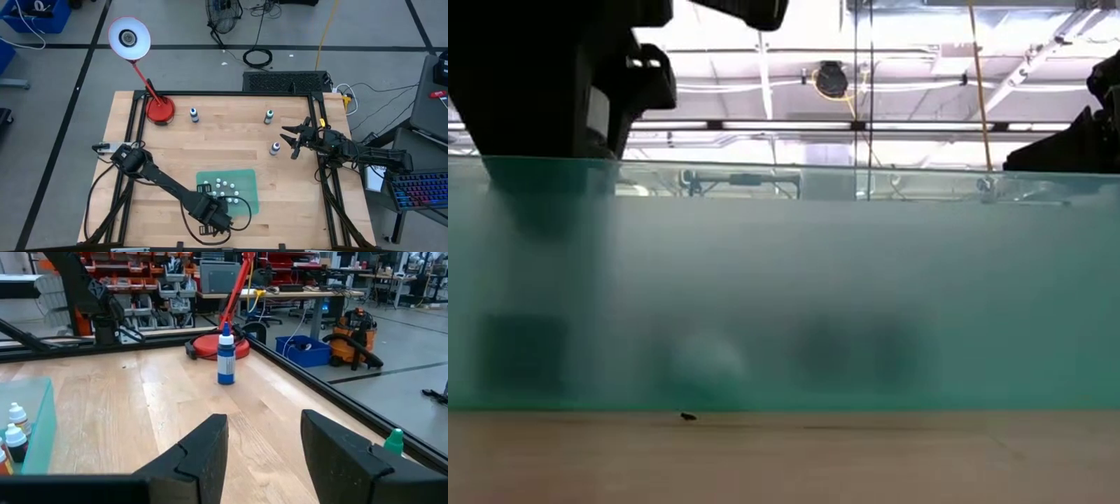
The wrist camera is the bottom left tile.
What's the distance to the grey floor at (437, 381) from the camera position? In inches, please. 102.6in
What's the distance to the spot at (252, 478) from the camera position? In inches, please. 12.2in
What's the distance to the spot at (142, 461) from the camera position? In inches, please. 13.2in
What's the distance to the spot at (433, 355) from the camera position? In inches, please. 127.0in
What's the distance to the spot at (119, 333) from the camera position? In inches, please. 28.6in
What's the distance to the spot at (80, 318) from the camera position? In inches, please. 97.9in
